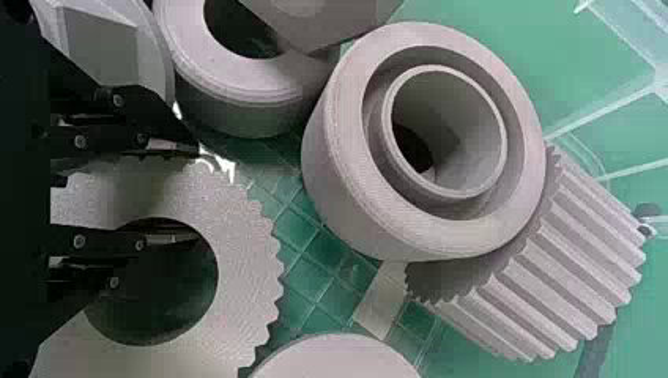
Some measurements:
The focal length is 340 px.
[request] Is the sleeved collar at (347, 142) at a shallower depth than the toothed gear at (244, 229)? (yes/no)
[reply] Yes
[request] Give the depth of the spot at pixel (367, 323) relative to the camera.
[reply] Its depth is about 0.208 meters.
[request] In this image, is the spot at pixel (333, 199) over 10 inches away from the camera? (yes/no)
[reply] No
